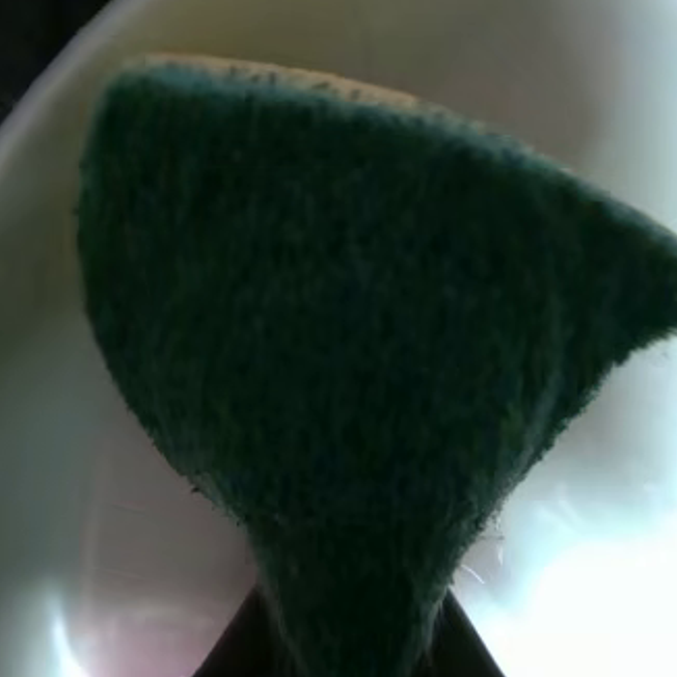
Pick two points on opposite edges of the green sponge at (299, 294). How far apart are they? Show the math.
True size ~ 5.6 cm
Edges: (98, 113), (513, 487)
Size in the image = sqrt((513 - 98)**2 + (487 - 113)**2) = 559 px
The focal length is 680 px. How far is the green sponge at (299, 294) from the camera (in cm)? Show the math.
Distance = focal length * true size / size in the image = 680 * 5.6 / 559 = 6.8 cm
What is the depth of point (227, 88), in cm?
6.4
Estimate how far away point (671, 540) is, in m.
0.111
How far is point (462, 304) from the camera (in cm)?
6.4
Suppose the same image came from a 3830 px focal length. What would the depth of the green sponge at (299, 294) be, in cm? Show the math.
Distance = focal length * true size / size in the image = 3830 * 5.6 / 559 = 38.4 cm
